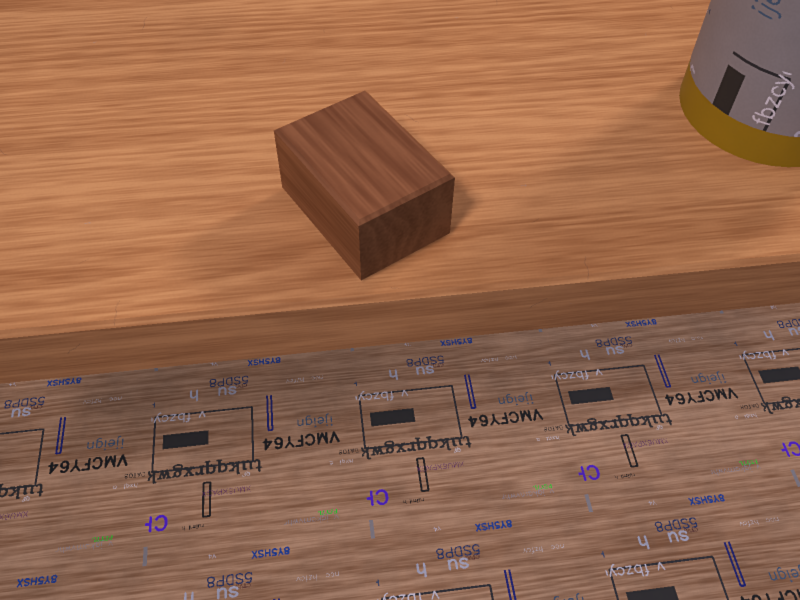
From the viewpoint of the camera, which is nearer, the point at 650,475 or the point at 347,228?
the point at 347,228

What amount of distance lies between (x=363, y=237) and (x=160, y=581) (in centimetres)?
96.7

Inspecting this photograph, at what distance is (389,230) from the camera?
0.858 ft

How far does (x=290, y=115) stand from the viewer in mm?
323

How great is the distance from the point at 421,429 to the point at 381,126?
0.981m

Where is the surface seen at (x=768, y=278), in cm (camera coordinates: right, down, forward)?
(13.1, -0.8, 28.9)

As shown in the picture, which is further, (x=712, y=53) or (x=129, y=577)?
(x=129, y=577)

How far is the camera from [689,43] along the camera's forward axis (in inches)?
13.90

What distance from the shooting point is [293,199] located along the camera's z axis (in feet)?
0.960

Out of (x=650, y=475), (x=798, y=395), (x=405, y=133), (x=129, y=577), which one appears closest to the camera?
(x=405, y=133)

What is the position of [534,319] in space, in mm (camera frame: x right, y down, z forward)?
(48, 7, 291)

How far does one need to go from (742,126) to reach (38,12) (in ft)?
0.987

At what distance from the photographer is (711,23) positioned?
29.7 cm

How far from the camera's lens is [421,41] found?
0.352 meters

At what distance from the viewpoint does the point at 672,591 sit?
1083mm

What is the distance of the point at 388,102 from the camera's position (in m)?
0.328

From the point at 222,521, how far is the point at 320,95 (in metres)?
0.920
